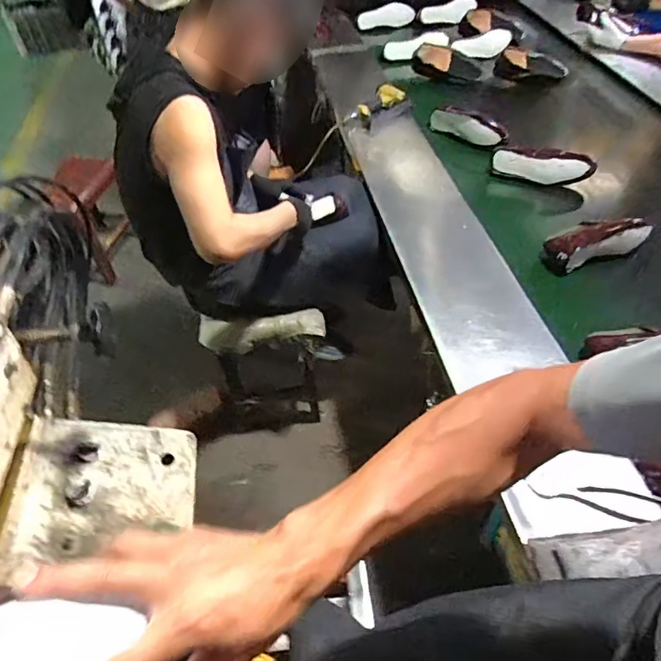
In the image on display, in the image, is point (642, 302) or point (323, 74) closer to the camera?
point (642, 302)

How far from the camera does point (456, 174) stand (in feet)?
4.942

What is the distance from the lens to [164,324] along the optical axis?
2.368m

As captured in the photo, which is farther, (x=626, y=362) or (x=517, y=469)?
(x=517, y=469)

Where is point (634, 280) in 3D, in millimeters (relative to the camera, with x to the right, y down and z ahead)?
(690, -113, 1154)

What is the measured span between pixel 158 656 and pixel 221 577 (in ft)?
0.184

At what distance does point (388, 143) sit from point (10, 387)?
1.406 m

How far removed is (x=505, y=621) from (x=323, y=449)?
3.468 feet

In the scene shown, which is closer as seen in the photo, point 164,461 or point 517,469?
point 517,469

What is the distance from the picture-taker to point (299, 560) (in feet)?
1.184

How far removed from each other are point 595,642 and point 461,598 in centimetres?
17.0

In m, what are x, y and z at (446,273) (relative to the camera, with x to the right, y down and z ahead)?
(0.253, -0.124, 1.116)

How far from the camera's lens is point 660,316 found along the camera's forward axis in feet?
3.709

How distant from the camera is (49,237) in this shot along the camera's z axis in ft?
2.527

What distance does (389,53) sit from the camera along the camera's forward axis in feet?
6.483

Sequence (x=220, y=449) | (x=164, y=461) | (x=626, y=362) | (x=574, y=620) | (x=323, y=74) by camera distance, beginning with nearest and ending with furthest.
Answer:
(x=626, y=362)
(x=574, y=620)
(x=164, y=461)
(x=220, y=449)
(x=323, y=74)

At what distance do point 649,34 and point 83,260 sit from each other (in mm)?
2354

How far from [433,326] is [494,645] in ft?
1.868

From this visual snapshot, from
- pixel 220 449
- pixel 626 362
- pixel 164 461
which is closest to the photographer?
pixel 626 362

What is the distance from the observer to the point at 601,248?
1153 mm

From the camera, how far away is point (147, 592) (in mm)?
327

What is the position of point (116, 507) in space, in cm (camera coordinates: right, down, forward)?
(-29.2, 24.0, 69.3)

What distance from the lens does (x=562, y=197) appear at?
4.495ft
